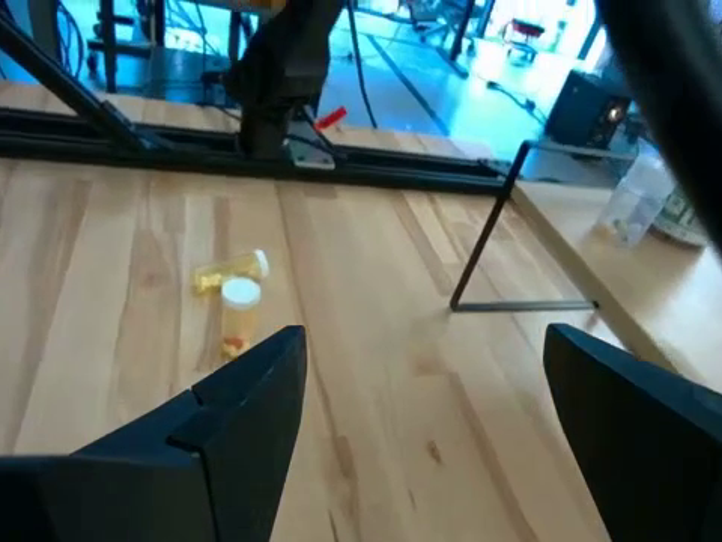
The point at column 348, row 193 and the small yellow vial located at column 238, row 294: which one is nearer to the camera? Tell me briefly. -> The small yellow vial located at column 238, row 294 sits closer.
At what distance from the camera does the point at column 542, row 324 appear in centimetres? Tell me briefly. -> It's 49.2cm away.
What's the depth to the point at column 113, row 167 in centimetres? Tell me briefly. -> Close to 54.6cm.
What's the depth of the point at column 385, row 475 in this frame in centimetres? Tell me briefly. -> Maybe 33.1cm.
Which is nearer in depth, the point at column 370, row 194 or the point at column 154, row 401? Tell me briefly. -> The point at column 154, row 401 is the nearer one.
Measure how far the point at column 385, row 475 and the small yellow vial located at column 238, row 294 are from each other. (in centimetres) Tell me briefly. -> Approximately 16.1cm.
